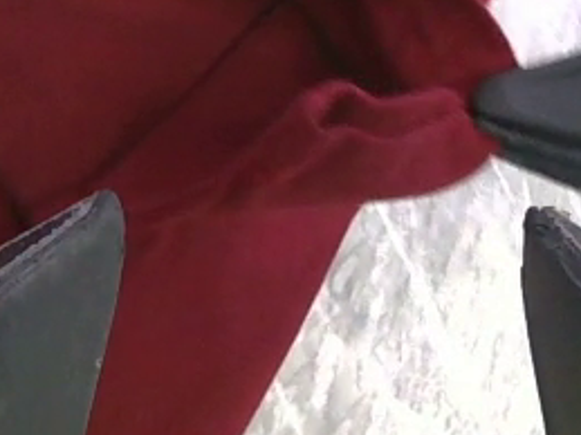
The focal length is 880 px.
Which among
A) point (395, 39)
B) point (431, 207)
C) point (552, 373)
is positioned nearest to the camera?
point (552, 373)

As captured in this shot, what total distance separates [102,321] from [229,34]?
0.514 ft

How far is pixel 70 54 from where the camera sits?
0.242 metres

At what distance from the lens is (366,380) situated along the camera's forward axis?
321 millimetres

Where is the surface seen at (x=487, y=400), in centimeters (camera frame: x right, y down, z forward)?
(8.2, 7.5, 36.7)

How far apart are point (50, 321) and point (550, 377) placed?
0.071 m

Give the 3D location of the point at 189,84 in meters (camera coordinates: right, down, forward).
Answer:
(-0.031, -0.041, 0.271)

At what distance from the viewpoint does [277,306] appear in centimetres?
28.5

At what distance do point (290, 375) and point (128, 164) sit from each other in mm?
93

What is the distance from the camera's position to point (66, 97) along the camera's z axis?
9.46 inches

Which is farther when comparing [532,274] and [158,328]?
[158,328]

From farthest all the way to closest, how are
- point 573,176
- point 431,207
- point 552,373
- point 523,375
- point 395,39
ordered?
point 523,375 → point 431,207 → point 395,39 → point 573,176 → point 552,373

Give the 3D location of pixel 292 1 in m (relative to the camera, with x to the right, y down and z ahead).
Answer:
(0.001, -0.074, 0.297)

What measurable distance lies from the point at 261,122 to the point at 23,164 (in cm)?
7.9

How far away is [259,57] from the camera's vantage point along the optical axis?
0.287 m

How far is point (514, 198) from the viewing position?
0.392 meters

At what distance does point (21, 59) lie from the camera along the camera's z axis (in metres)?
0.231

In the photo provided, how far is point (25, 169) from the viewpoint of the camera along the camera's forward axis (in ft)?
0.757

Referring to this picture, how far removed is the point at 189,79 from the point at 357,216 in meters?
0.087

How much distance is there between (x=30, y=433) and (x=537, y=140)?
0.121 m

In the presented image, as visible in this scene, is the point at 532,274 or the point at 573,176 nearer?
the point at 532,274

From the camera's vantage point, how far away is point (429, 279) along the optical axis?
0.348 m

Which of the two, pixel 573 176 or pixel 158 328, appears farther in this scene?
pixel 158 328
